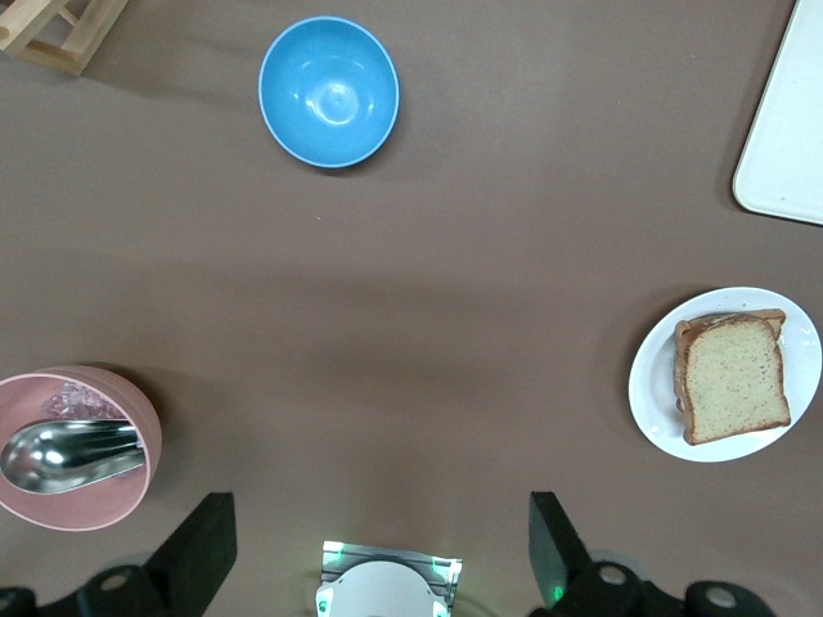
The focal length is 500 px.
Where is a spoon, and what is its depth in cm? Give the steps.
Pixel: (53, 456)
Edge pixels: (72, 420), (72, 489)
Size in pixels = 489 - 420 = 69 px
Physical size ≈ 8.0 cm
Distance = focal length · physical size / size in pixels = 500 · 8.0 / 69 = 58.0 cm
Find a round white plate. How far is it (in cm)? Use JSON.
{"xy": [652, 399], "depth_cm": 61.2}
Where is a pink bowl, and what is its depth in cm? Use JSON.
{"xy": [95, 507], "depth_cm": 59.1}
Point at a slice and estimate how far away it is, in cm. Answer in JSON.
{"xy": [729, 392], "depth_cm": 55.5}
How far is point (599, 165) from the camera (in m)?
0.545
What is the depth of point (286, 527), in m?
0.683
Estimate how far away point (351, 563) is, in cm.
70.0
